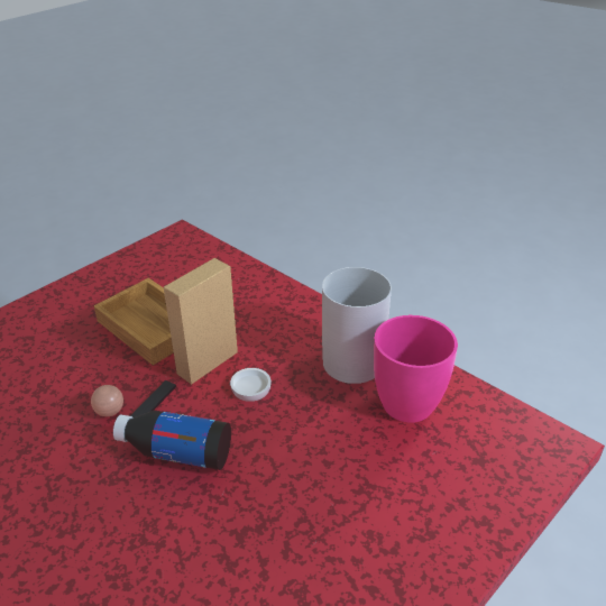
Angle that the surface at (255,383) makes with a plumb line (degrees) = 90
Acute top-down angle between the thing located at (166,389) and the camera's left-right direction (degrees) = 62
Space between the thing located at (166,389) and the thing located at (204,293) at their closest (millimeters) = 16
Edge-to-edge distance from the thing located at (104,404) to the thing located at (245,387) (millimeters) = 138
